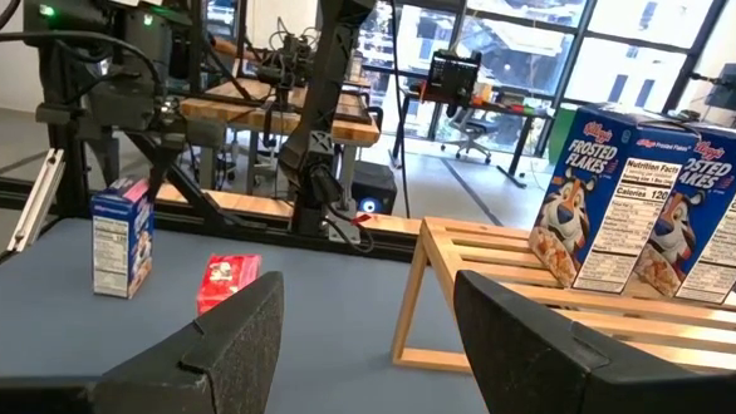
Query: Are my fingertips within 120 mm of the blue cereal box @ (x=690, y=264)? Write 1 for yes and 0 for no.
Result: 0
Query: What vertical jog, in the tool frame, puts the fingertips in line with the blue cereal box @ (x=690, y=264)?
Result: 77 mm down
